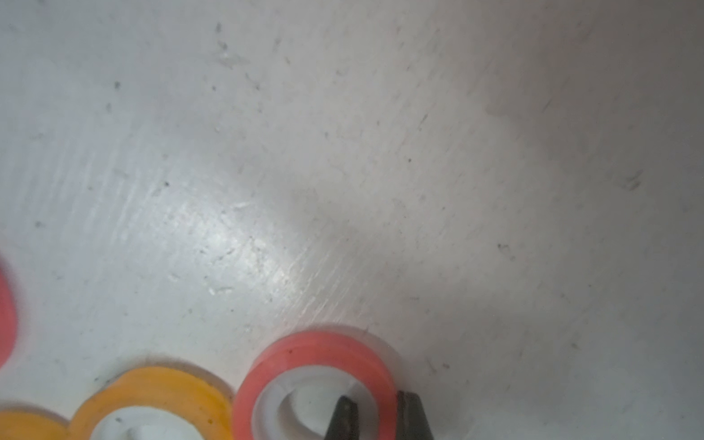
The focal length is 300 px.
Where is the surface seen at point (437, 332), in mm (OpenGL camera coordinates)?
(26, -32, -89)

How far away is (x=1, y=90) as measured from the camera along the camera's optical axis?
0.076 m

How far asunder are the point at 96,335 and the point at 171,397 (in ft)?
0.093

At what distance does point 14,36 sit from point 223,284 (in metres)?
0.073

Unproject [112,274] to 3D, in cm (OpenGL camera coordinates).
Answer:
(-6.8, -1.5, -8.6)

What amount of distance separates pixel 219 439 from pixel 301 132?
0.091 m

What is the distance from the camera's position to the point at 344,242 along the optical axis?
84 millimetres

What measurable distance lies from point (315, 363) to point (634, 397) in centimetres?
10.2

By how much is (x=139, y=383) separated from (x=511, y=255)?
0.377 feet

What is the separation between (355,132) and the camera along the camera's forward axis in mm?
78

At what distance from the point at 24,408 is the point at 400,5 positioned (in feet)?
0.512

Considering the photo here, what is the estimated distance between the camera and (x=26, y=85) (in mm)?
76

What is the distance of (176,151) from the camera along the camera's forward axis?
0.080 m

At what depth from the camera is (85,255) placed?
85 mm

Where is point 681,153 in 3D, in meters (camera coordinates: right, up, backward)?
(0.088, 0.017, -0.080)

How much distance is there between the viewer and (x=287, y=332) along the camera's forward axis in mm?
89

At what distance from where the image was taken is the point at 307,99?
3.04 inches

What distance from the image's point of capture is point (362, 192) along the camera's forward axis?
81mm
